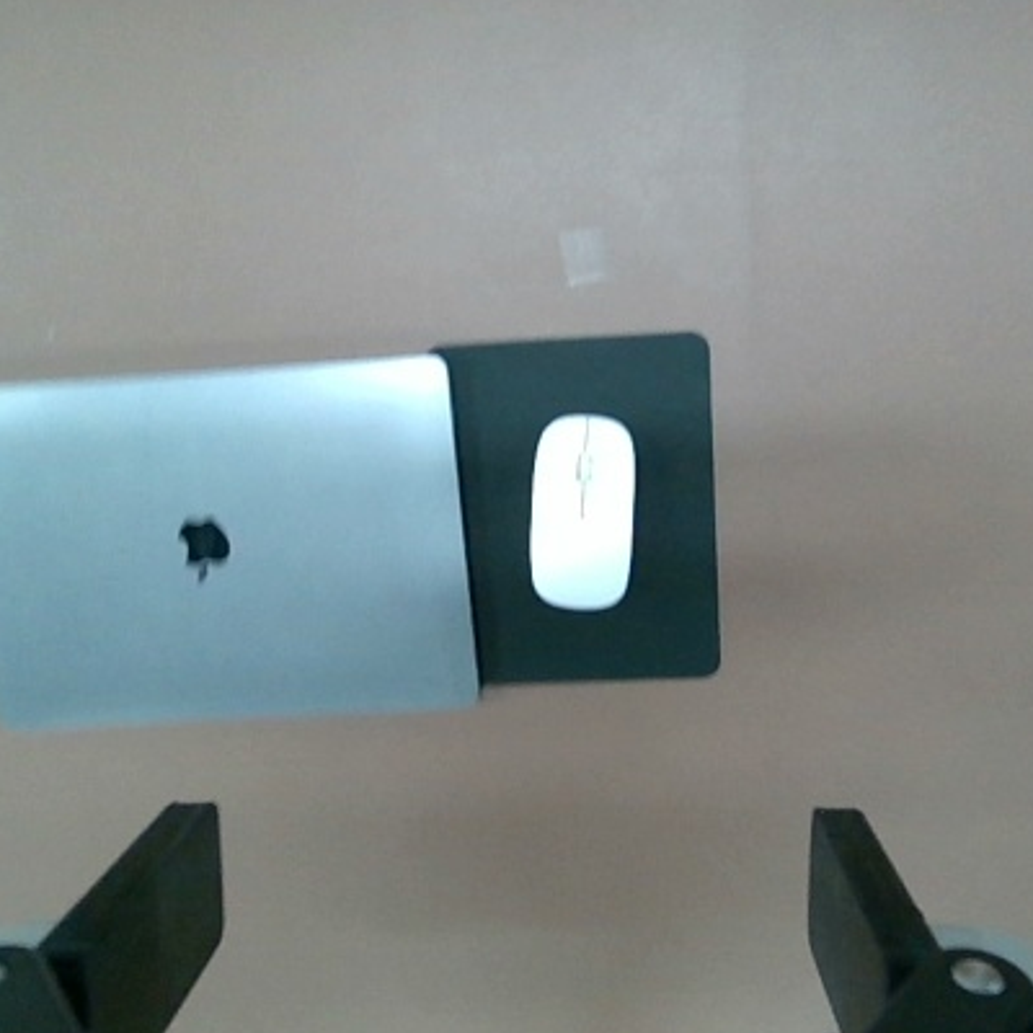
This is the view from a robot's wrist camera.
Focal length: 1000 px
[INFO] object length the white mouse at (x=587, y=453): 11.6 cm
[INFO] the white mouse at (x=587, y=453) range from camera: 57.4 cm
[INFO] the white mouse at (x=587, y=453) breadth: 5.6 cm
